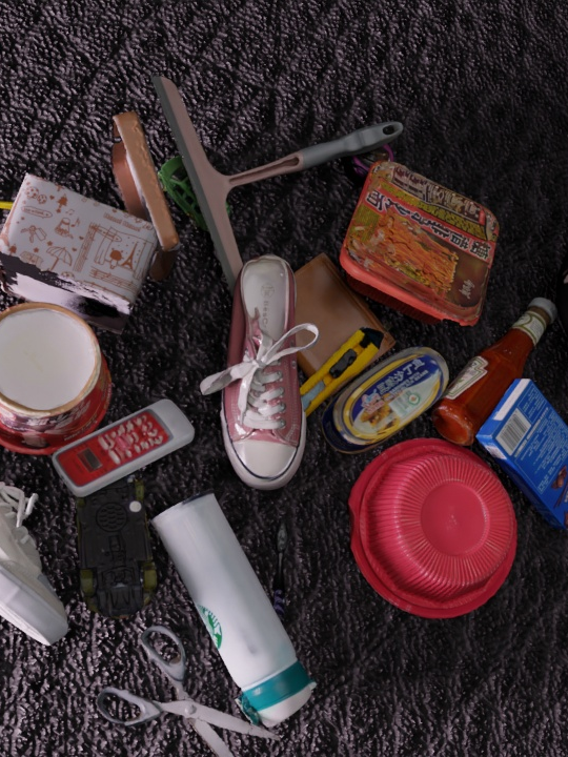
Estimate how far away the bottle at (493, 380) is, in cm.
107.3
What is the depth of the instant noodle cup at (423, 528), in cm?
100.5
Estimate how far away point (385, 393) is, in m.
1.006
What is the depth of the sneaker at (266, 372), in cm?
95.9
